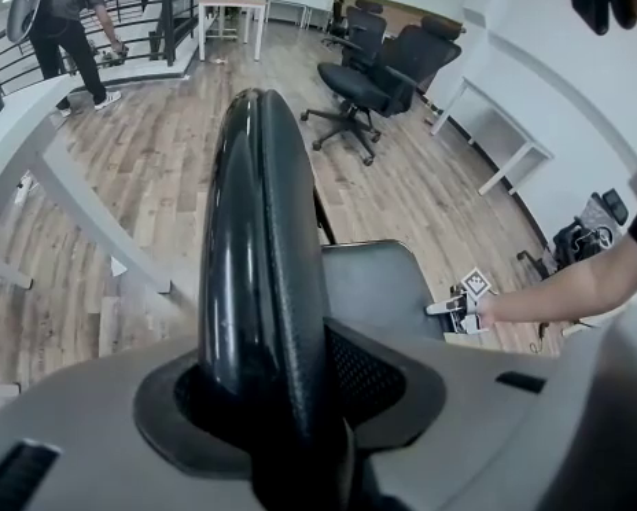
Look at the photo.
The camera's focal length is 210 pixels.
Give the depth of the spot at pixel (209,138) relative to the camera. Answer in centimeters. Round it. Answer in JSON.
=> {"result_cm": 108}
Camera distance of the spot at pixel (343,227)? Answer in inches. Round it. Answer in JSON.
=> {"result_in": 43}
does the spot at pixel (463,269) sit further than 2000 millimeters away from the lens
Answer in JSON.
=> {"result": false}
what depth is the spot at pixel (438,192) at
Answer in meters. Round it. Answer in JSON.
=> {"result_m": 1.54}
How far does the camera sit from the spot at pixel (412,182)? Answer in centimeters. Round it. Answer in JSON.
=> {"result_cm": 148}
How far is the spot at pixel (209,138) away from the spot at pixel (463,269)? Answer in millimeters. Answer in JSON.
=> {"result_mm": 1857}
